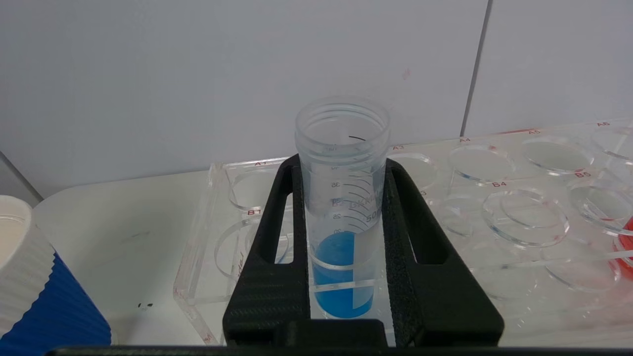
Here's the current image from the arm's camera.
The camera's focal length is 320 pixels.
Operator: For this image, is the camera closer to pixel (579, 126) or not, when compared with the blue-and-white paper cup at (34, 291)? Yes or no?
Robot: No
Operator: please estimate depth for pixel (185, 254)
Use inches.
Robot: 9.8 inches
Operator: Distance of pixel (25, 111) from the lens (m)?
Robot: 0.266 meters
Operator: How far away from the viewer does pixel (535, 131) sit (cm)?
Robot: 30.3 centimeters
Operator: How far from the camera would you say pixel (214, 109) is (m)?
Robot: 0.268 meters
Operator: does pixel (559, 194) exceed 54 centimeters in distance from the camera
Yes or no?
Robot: No
